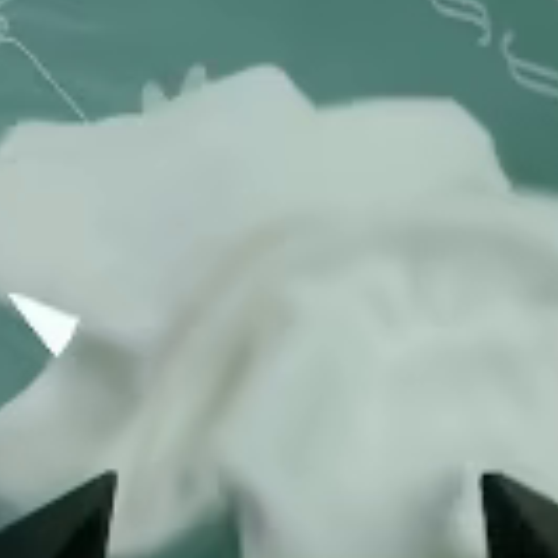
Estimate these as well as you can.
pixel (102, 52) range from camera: 36 centimetres.
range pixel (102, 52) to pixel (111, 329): 11 centimetres.
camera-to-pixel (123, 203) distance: 35 centimetres.
